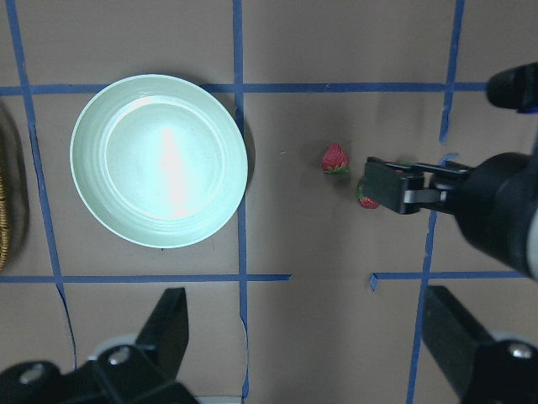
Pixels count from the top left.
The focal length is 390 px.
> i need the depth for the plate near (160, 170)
around 462 mm
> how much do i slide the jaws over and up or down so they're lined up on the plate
155 mm to the left, then 10 mm up
